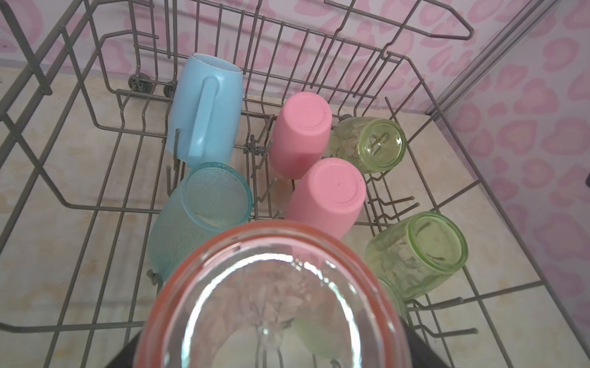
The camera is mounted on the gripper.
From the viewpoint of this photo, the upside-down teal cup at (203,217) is 18.1 centimeters away.
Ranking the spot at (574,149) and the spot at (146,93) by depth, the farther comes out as the spot at (574,149).
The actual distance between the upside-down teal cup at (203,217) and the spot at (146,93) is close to 29.7 centimeters.
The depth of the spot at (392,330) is 6.8 centimeters.
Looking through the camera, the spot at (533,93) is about 58.7 centimeters away.
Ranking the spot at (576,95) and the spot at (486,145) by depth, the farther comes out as the spot at (486,145).
